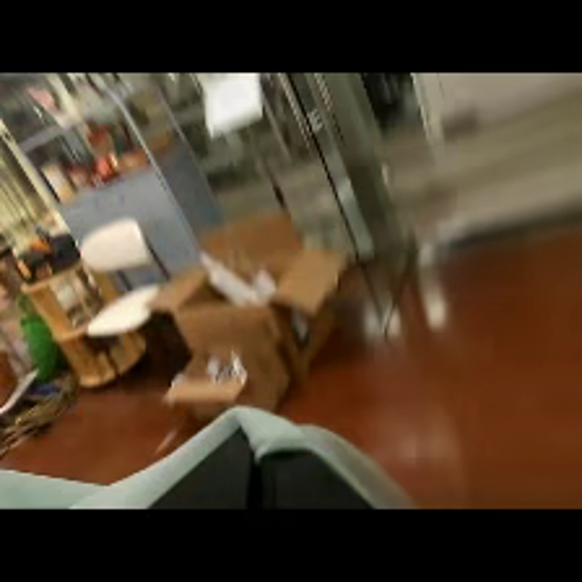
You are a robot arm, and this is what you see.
What's the range from the camera to the spot at (442, 323)? (in meters) Number only.

2.42

8 metres — is the spot at (118, 281) closer than that to the camera? Yes or no?

yes

Estimate how far from the lens the spot at (35, 450) is. (in meters) Number only.

2.95

Which object has the greater depth, the spot at (172, 214) or the spot at (422, 437)?

spot at (172, 214)

distance the spot at (422, 437) and the spot at (89, 141)
(in meters) Number only.

2.46

how far the spot at (35, 450) from the spot at (442, 323)
(in meters) Number only.

2.02

please estimate depth for the spot at (167, 146)
(in meters) Number only.

3.06

